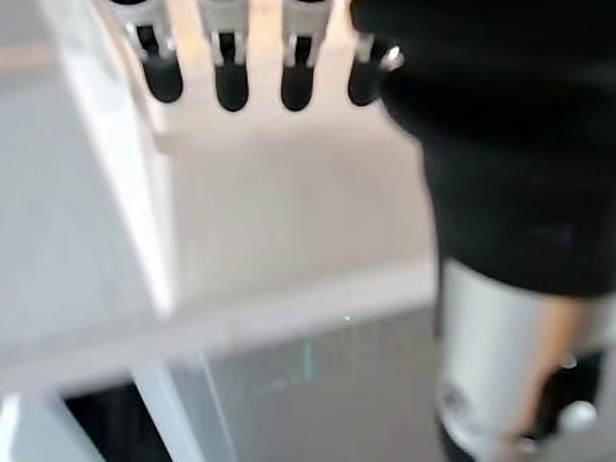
- is the surface at (x=85, y=111) nearer to camera compared to the surface at (x=299, y=190)
Answer yes or no.
- Yes.
- Let me know the depth of the surface at (x=600, y=341). Measure in meters.
- 0.065 m.
- How distant is the surface at (x=600, y=341) from the surface at (x=249, y=128) (meters)?
- 0.155 m.
- How far back from the lens is the surface at (x=82, y=82) (meters)?
- 0.074 m.
- I'd like the distance from the camera to the surface at (x=258, y=226). Measure in meters.
- 0.151 m.
- What's the depth of the surface at (x=347, y=257) in this frame (meters)?
- 0.143 m.
- depth from camera for the surface at (x=249, y=128)
Measure in meters.
- 0.193 m.
- How much distance lies between the surface at (x=347, y=257) and the surface at (x=85, y=111), point to point (meters)?
- 0.089 m.
